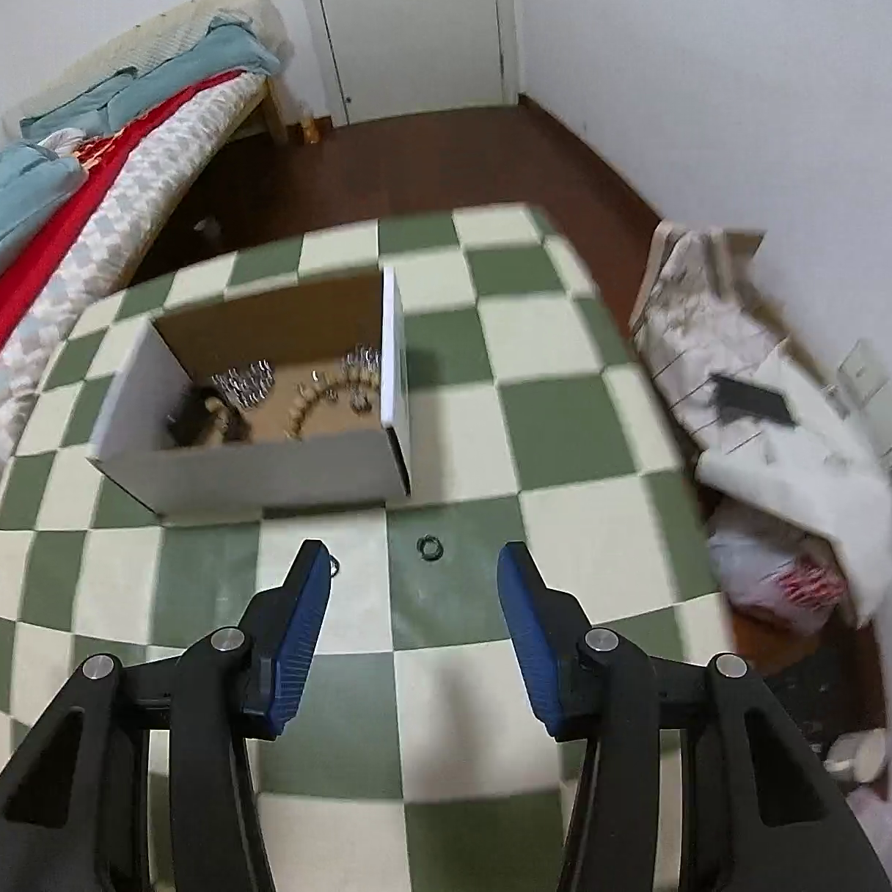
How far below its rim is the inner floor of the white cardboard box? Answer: 2.7 inches
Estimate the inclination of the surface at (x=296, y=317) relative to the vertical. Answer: 4°
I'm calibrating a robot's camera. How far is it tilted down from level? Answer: 58°
